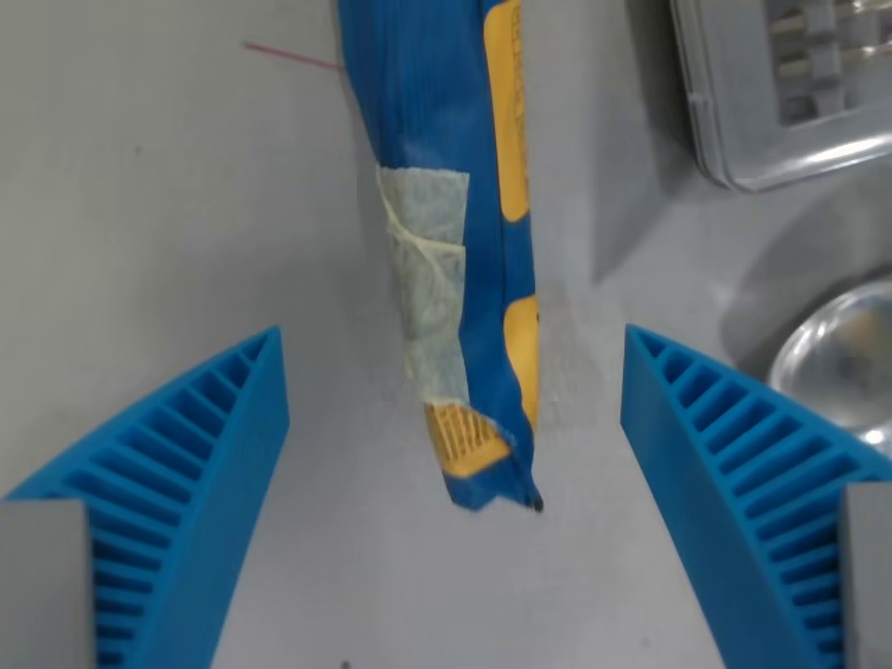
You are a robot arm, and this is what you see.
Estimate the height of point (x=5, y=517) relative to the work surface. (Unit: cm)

about 14.4 cm

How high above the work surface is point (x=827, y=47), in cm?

about 1.6 cm

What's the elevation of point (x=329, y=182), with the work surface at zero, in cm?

about 0.0 cm

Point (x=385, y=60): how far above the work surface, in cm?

about 3.9 cm

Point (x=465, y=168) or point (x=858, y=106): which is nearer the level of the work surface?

point (x=858, y=106)

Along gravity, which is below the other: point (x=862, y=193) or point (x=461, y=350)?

point (x=862, y=193)

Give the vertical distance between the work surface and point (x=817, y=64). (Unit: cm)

about 1.6 cm

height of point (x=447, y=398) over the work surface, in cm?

about 4.0 cm

